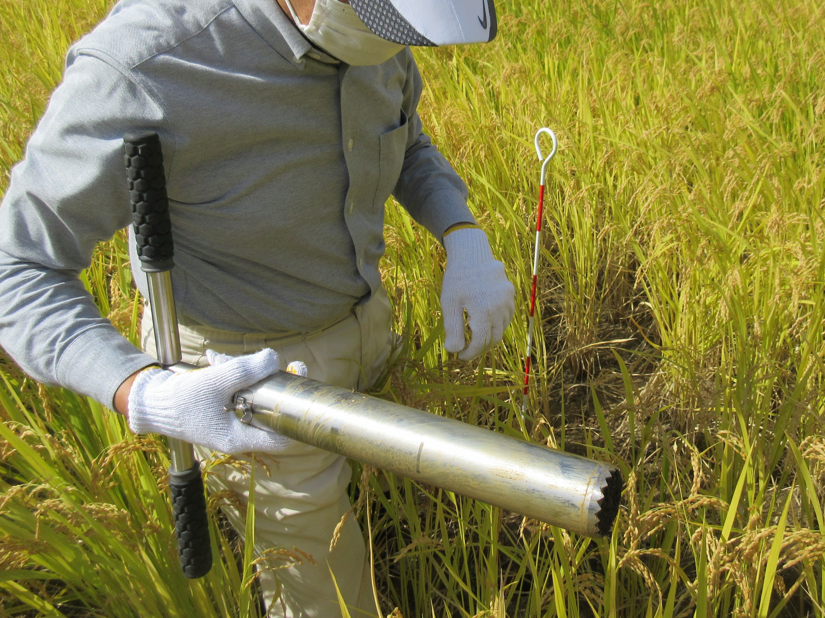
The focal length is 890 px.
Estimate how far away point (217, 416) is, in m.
0.855
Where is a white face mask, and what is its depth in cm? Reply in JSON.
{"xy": [338, 27], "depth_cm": 94.0}
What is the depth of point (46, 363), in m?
0.885
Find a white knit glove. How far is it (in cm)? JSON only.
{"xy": [204, 404], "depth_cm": 84.6}
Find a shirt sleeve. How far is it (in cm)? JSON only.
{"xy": [428, 172], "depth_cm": 131.6}
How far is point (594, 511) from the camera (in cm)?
66.5
